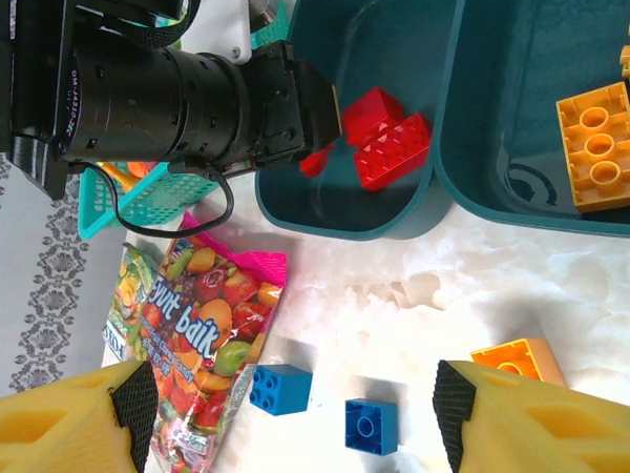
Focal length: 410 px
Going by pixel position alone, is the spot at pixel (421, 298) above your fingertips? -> yes
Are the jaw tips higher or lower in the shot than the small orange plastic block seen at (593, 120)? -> lower
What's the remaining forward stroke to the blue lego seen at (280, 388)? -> 17.0 cm
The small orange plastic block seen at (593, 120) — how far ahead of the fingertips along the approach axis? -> 16.1 cm
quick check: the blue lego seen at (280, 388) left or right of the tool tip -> left
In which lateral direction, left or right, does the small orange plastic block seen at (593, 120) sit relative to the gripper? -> right
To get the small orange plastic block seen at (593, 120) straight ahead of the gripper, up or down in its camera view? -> up
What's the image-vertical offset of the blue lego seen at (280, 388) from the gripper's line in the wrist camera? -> down by 18.7 cm
